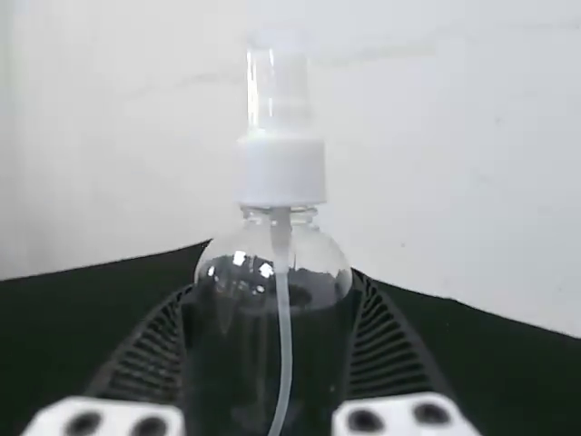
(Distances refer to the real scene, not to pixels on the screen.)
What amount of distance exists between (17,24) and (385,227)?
2.895ft

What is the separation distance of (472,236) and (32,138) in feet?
3.062

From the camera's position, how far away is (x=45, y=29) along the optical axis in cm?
78.7

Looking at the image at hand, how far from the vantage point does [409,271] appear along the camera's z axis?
40.1cm

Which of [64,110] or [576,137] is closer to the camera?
[576,137]

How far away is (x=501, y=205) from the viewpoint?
0.346 meters

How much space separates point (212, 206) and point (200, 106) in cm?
14.0

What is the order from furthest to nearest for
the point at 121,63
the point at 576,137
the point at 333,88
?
the point at 121,63 → the point at 333,88 → the point at 576,137

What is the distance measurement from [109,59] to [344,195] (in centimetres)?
49.4

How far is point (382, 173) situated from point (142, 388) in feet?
1.154

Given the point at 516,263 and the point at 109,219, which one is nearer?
the point at 516,263

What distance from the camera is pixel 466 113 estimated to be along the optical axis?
1.166 ft

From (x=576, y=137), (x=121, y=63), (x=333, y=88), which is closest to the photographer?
(x=576, y=137)

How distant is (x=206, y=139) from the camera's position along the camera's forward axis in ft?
1.872

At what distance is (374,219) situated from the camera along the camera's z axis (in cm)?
41.7

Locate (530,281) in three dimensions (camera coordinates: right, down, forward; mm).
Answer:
(201, 57, 339)

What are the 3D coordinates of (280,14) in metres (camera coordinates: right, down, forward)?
(-0.005, -0.217, 0.456)

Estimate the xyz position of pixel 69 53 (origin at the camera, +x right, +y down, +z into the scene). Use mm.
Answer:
(-393, -290, 754)

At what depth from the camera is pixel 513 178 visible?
1.110 feet

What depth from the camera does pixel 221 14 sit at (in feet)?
1.701

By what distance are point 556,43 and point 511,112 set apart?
5.8cm

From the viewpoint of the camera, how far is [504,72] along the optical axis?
336 mm

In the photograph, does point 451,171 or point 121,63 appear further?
point 121,63
